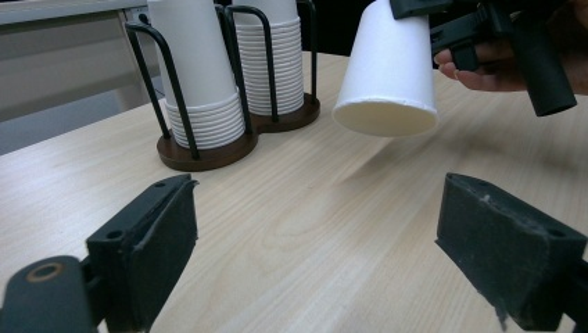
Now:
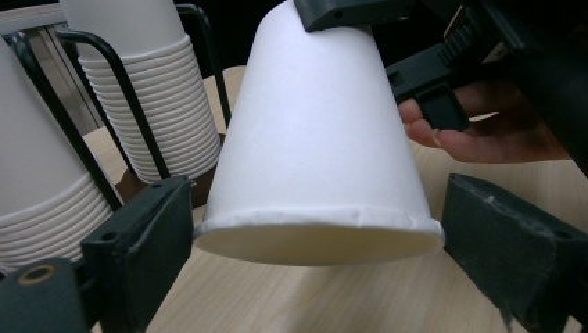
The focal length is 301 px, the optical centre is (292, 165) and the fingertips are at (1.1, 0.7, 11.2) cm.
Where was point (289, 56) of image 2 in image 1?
[384, 32]
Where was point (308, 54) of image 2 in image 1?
[394, 32]
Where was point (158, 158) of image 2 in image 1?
[273, 95]
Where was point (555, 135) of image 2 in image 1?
[523, 75]
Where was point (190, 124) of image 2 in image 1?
[293, 74]
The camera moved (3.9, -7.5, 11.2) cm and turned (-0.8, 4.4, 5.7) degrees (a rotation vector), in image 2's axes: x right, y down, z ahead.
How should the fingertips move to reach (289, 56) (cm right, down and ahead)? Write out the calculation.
In image 1: (384, 32)
Lens distortion: small
Corrected for the turn = (384, 32) rotated by (0.8, -4.4, -5.7) degrees = (346, 22)
Disparity in x = 346 - 289 = 57 px
Pixels from centre = 346 - 292 = 54 px
Depth = (focal length * move right - pixels from centre * move ahead) / disparity = (301 * 3.9 - 54 * 11.2) / 57 = (1173.9 - 604.8) / 57 = 569.1 / 57 = 10.0 cm
Right of the camera = (x - centre x) * depth / focal length = (289 - 292) * 10.0 / 301 = -0.1 cm
Down from the camera = (y - centre y) * depth / focal length = (56 - 165) * 10.0 / 301 = -3.6 cm
From the fingertips = (right, down, depth) - fingertips = (-0.1, -3.6, 10.0) - (1.1, 0.7, 11.2) = (-1.2, -4.3, -1.2) cm
If I closed now, would that point be between the fingertips? no
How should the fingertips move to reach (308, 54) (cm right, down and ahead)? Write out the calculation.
In image 1: (394, 32)
Lens distortion: small
Corrected for the turn = (394, 32) rotated by (0.8, -4.4, -5.7) degrees = (356, 22)
Disparity in x = 356 - 308 = 48 px
Pixels from centre = 356 - 292 = 64 px
Depth = (focal length * move right - pixels from centre * move ahead) / disparity = (301 * 3.9 - 64 * 11.2) / 48 = (1173.9 - 716.8) / 48 = 457.1 / 48 = 9.5 cm
Right of the camera = (x - centre x) * depth / focal length = (308 - 292) * 9.5 / 301 = 0.5 cm
Down from the camera = (y - centre y) * depth / focal length = (54 - 165) * 9.5 / 301 = -3.5 cm
From the fingertips = (right, down, depth) - fingertips = (0.5, -3.5, 9.5) - (1.1, 0.7, 11.2) = (-0.6, -4.2, -1.7) cm
If I closed now, would that point be between the fingertips? no
